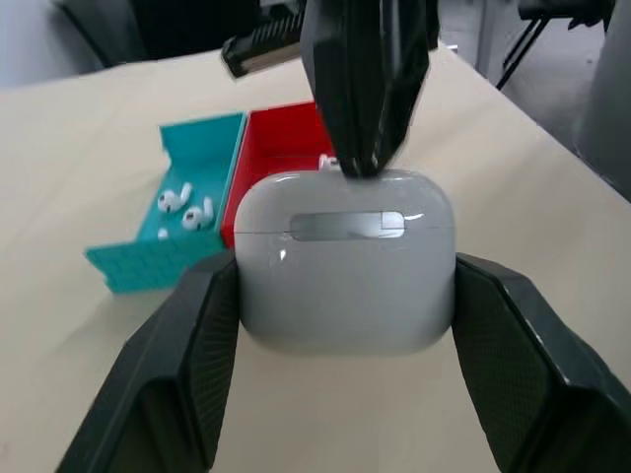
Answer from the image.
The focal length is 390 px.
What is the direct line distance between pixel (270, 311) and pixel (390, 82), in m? Close to 0.061 m.
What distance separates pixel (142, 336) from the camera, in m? Approximately 0.066 m.
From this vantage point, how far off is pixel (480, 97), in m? 0.395 m or so.
